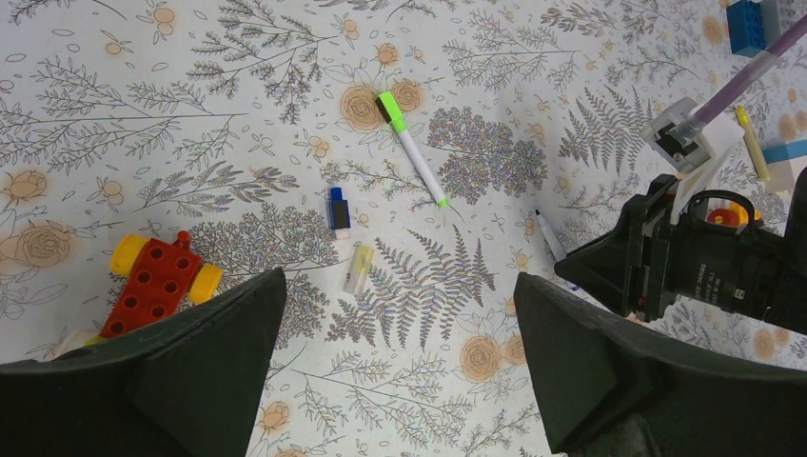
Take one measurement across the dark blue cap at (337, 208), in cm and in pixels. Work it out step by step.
Actual span ≈ 3.4 cm
Opposite edges: (335, 186), (340, 229)
Apparent span = √((340 − 335)² + (229 − 186)²) = 43 px
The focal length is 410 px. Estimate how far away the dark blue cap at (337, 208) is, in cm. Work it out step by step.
Distance from the camera = focal length × actual span / apparent span = 410 × 3.4 / 43 = 32.4 cm
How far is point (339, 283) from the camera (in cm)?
32.1
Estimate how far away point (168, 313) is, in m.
0.252
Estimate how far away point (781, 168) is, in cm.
51.5
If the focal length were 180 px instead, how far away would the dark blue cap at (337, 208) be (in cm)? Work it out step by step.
Distance from the camera = focal length × actual span / apparent span = 180 × 3.4 / 43 = 14.2 cm
